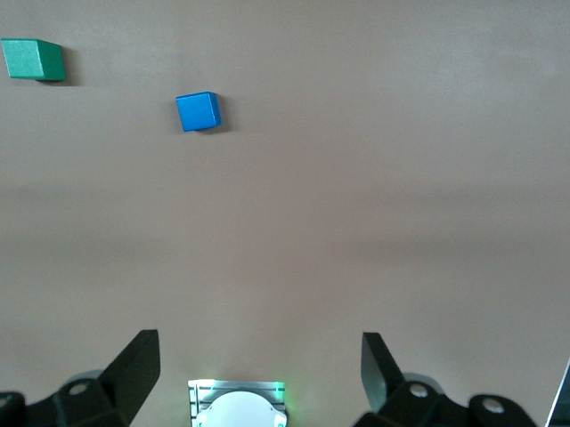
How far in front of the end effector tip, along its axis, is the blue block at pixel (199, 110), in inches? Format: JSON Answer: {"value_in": 13.9}
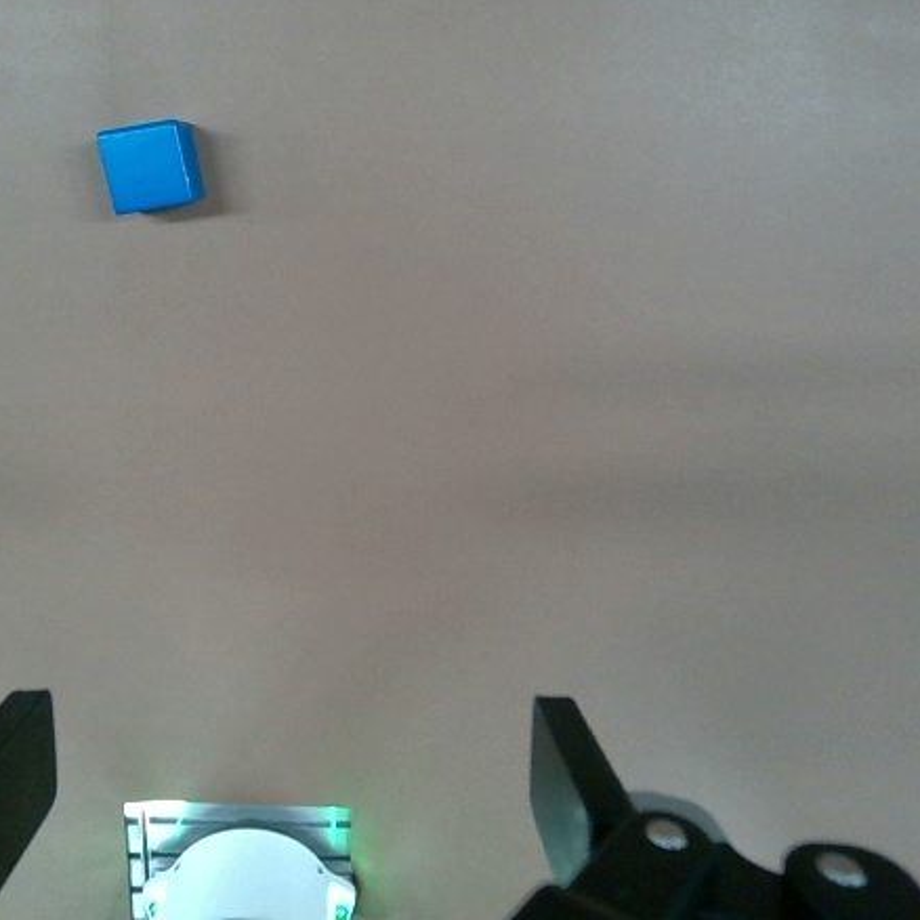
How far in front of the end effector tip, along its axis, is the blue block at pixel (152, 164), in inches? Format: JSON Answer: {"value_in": 13.8}
